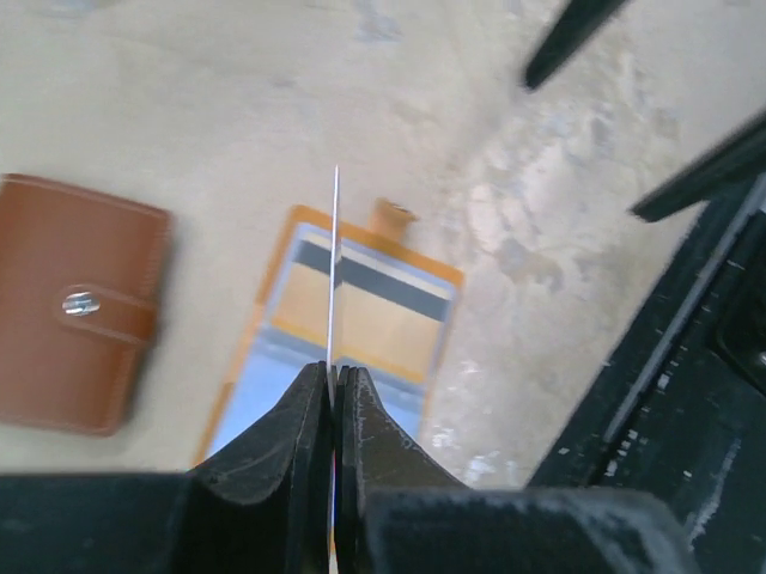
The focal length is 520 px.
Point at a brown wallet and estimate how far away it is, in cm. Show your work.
Location: (53, 319)
Endpoints: (21, 422), (83, 189)
Apparent size = √((83 − 21)² + (422 − 189)²) = 241 px
Real size ≈ 10.2 cm
Depth = focal length × real size ÷ apparent size = 520 × 10.2 ÷ 241 = 22.0 cm
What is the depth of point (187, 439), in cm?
23.8
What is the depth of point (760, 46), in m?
0.441
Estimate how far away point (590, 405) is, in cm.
30.8
